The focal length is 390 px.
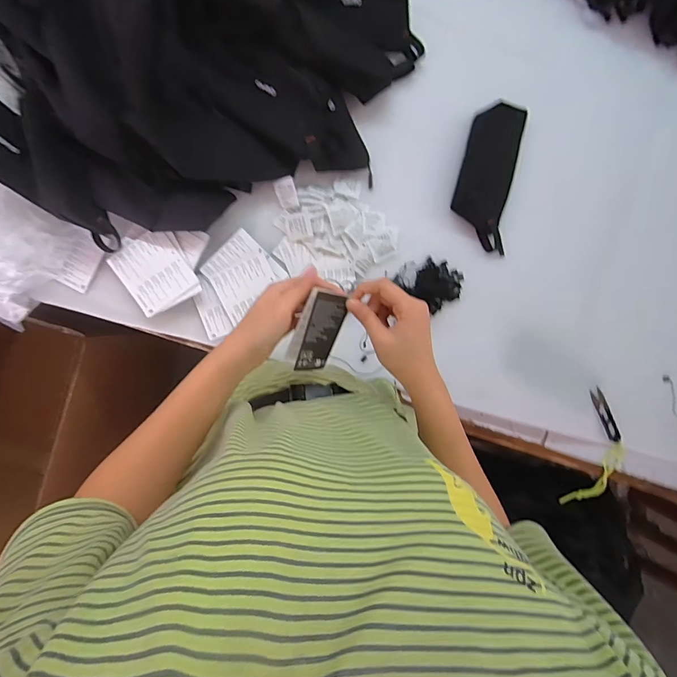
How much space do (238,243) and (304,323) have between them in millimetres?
254

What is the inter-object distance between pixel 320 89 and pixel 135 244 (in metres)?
0.341

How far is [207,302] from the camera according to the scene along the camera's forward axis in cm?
60.1

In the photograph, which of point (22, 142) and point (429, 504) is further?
point (22, 142)

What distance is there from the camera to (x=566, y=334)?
26.03 inches

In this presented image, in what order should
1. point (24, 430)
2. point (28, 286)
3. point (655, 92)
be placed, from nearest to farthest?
point (28, 286), point (655, 92), point (24, 430)

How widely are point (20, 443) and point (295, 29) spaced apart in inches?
65.83

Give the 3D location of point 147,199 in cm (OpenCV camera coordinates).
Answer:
(-25.8, -18.8, 53.2)

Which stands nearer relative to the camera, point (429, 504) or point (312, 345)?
point (429, 504)

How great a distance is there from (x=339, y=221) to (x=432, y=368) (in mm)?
296

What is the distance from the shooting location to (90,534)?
0.279 metres

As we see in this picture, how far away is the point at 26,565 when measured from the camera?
9.84 inches

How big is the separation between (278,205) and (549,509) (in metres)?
0.753

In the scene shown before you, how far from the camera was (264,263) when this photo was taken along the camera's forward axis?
60.3 centimetres

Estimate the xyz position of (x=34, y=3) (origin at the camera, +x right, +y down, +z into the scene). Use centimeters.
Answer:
(-33.3, -36.7, 43.3)

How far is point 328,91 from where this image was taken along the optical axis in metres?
0.554

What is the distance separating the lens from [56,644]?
0.177 metres

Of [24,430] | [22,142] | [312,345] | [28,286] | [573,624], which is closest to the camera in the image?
[573,624]

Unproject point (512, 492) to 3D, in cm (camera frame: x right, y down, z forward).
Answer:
(35.6, 31.4, 80.6)

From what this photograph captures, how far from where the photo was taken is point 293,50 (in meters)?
0.518

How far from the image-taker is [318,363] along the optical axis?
436mm

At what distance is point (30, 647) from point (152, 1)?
20.72 inches

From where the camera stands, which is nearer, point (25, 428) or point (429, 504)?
point (429, 504)
